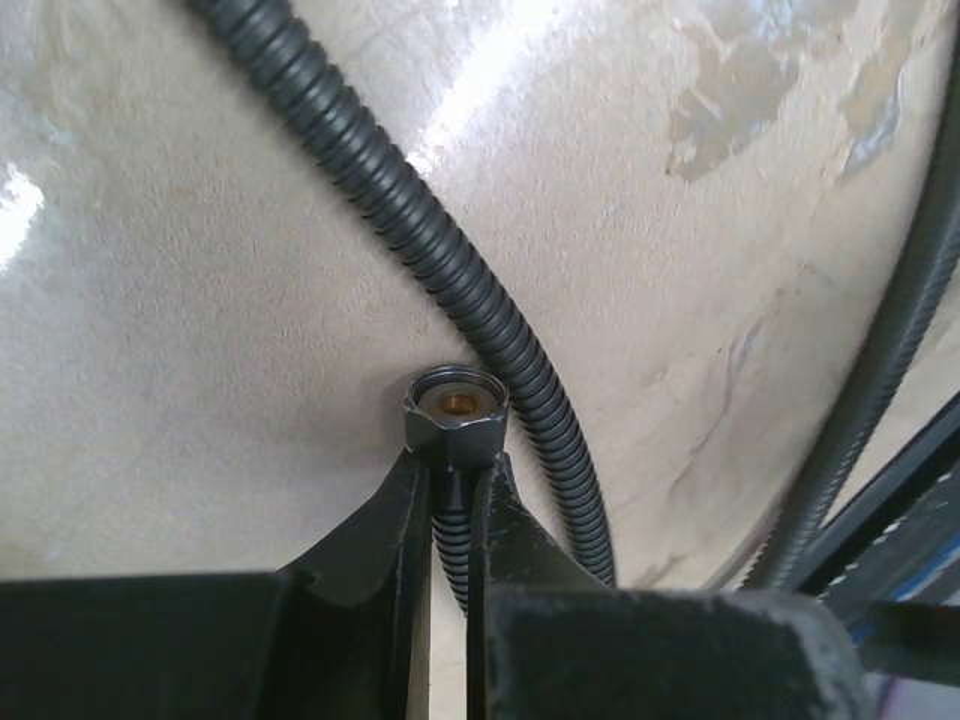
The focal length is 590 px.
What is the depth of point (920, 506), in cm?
26.6
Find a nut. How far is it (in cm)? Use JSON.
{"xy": [455, 405], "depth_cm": 13.0}
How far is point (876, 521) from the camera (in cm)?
27.0
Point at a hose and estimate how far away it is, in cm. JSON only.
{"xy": [272, 45], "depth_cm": 9.0}
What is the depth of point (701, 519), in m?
0.212
